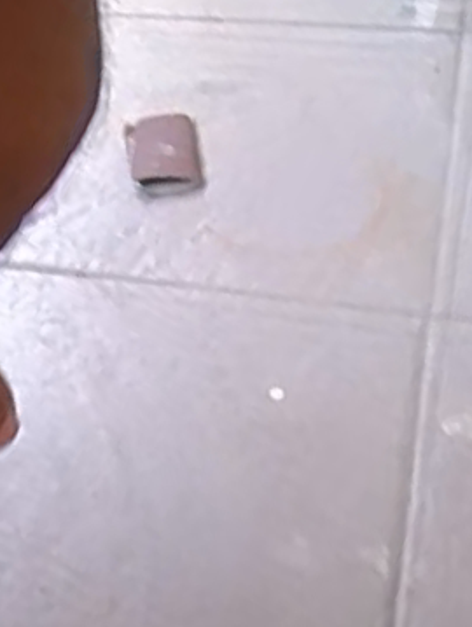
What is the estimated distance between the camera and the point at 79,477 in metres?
0.622

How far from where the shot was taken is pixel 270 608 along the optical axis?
1.829 feet

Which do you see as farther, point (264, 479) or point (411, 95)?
point (411, 95)

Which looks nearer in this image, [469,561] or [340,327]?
[469,561]

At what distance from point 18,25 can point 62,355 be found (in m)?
0.449

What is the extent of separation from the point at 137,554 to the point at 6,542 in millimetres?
78

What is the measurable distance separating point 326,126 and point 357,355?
26.9cm

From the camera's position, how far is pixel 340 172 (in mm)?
821

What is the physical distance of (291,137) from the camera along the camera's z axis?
86.5cm

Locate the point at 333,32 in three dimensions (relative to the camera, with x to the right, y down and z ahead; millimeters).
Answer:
(94, -272, 985)

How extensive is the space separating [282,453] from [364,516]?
6.3 centimetres

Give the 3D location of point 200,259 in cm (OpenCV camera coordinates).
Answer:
(-2.7, -4.0, 75.6)

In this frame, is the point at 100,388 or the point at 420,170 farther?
the point at 420,170

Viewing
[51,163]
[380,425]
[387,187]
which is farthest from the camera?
[387,187]

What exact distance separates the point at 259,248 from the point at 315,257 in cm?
4.2

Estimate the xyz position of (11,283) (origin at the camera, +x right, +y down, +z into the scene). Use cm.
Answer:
(-16.6, -2.2, 74.7)

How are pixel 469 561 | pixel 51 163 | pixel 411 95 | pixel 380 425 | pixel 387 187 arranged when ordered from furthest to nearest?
pixel 411 95 → pixel 387 187 → pixel 380 425 → pixel 469 561 → pixel 51 163

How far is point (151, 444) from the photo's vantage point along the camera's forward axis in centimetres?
63.7

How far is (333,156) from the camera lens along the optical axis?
84.1cm

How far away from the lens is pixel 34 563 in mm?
584

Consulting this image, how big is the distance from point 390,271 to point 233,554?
253 millimetres

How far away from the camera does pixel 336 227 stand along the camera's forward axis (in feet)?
2.536

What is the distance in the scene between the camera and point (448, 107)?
878mm
